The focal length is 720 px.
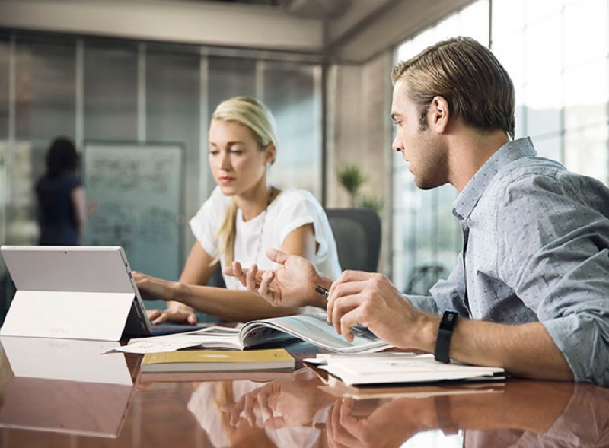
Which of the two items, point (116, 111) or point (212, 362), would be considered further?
point (116, 111)

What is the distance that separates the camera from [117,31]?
7742 millimetres

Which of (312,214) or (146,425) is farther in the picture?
(312,214)

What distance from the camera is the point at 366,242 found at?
2.52 metres

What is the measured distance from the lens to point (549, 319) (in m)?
1.02

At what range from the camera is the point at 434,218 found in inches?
272

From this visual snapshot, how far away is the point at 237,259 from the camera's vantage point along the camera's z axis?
2.44m

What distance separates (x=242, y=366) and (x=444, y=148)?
0.62 metres

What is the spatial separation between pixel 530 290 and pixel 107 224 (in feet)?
23.0

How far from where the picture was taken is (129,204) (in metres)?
7.70

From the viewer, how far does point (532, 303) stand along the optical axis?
3.43 feet

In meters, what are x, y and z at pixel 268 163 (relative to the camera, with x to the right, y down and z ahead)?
(-0.13, -0.21, 2.50)

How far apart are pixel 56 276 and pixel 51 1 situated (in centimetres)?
686

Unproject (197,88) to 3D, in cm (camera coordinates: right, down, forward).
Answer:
(-118, -150, 800)

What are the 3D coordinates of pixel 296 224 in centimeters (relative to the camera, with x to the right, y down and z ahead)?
(-2, 0, 222)

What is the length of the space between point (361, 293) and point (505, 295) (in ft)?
0.95

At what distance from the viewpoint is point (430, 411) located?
31.2 inches

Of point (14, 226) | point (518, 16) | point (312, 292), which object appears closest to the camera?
point (312, 292)

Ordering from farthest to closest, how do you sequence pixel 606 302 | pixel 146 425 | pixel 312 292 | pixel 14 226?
pixel 14 226 > pixel 312 292 > pixel 606 302 > pixel 146 425

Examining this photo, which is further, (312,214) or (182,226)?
(182,226)

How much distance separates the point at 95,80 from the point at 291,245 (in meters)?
6.11

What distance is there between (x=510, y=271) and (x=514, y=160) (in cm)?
27

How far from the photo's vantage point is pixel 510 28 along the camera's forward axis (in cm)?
563
